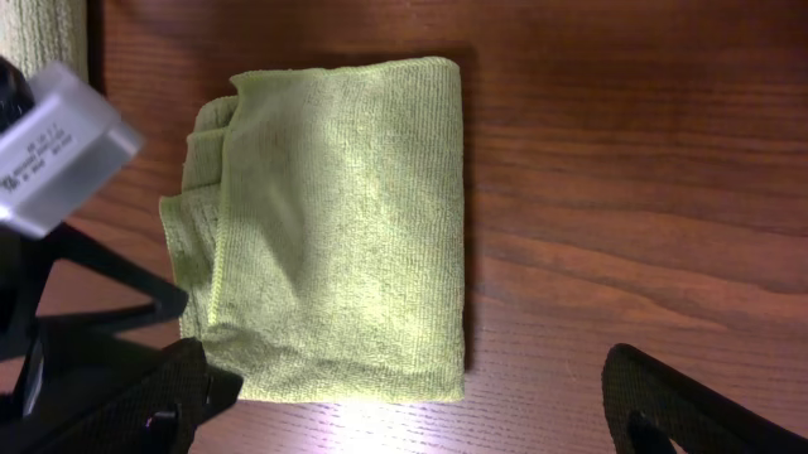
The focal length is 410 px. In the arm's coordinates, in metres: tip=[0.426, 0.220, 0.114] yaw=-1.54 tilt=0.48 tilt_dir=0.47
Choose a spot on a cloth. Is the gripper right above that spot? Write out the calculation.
Cloth: at (312, 220)
Going straight down, the gripper lands at: (445, 301)
Error right in the image ≈ -0.068 m
Error up in the image ≈ 0.037 m
Image right, in the arm's axes = (cos(yaw), sin(yaw)) = (cos(-1.54), sin(-1.54)) = (0.031, -1.000)
Image up, in the arm's axes = (-sin(yaw), cos(yaw)) = (1.000, 0.031)
Move = error right * image right + error up * image up = -0.068 * (0.031, -1.000) + 0.037 * (1.000, 0.031) = (0.035, 0.069) m
New position = tip + move = (0.426, 0.220) + (0.035, 0.069) = (0.461, 0.289) m
Length of the move = sqrt(0.035^2 + 0.069^2) = 0.077 m
Lined up (within 0.02 m)? 0.077 >= 0.02, so no
